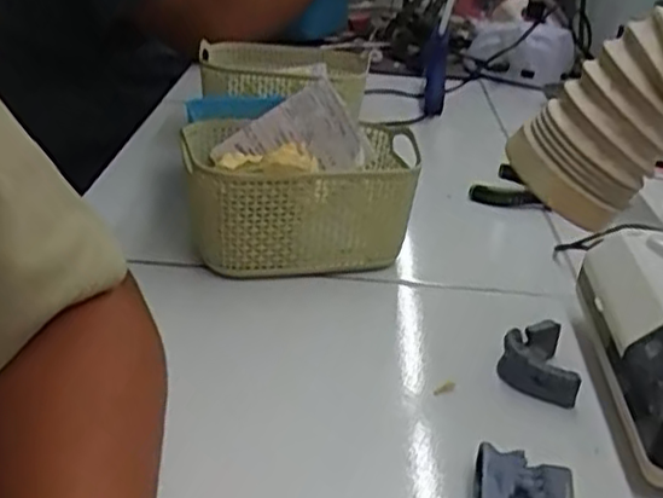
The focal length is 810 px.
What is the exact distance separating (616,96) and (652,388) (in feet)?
0.526

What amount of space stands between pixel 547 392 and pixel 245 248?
0.216 m

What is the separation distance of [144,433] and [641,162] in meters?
0.239

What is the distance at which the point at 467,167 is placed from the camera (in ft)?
2.928

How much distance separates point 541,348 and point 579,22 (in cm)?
52.2

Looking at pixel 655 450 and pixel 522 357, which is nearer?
pixel 655 450

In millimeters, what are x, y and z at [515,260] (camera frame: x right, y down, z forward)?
(160, 10, 702)

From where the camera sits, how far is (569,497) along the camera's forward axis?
1.203 feet

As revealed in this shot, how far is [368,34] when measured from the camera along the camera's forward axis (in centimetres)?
111.8

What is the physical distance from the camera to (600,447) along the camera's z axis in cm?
43.2

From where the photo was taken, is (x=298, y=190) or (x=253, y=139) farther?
(x=253, y=139)

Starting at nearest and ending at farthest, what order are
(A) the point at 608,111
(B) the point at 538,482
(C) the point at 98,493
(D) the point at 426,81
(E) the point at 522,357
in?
1. (C) the point at 98,493
2. (A) the point at 608,111
3. (B) the point at 538,482
4. (E) the point at 522,357
5. (D) the point at 426,81

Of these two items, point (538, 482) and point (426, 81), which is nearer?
point (538, 482)

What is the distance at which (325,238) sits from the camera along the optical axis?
0.557m

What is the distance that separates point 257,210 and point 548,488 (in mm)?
256

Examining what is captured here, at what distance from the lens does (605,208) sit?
355mm

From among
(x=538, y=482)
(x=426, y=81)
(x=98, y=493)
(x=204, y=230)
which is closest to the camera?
(x=98, y=493)

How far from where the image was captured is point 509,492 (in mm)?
362

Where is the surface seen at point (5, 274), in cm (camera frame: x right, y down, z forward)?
(-13.0, 1.0, 32.7)

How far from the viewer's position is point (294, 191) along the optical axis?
1.727ft

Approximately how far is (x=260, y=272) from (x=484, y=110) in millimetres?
429

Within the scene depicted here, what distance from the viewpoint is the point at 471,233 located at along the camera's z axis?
0.738 metres

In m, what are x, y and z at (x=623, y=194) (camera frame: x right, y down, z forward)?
(0.128, -0.024, 0.352)
